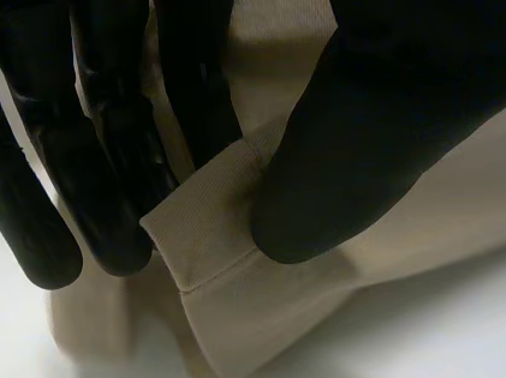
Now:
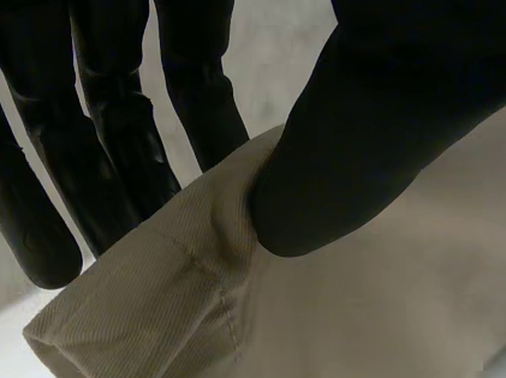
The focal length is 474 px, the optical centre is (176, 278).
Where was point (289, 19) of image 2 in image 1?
out of view
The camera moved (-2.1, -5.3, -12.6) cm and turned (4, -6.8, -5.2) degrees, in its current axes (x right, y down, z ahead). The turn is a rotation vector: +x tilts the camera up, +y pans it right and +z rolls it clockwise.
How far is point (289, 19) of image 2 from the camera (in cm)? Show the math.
Match in image 1: out of view, so can't triangulate
Depth ≈ 80.4 cm
